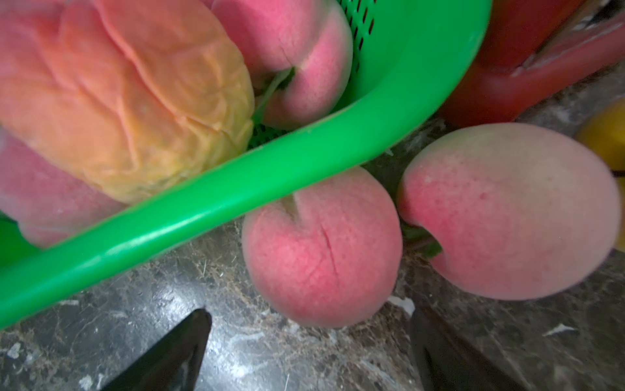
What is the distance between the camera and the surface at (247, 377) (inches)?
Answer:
~5.4 in
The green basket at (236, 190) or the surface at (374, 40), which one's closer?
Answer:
The green basket at (236, 190)
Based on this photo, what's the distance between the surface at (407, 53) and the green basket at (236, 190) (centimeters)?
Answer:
~6.0 cm
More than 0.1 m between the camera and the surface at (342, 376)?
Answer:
Yes
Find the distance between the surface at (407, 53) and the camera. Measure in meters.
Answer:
~0.063 m
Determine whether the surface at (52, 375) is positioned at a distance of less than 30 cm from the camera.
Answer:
Yes
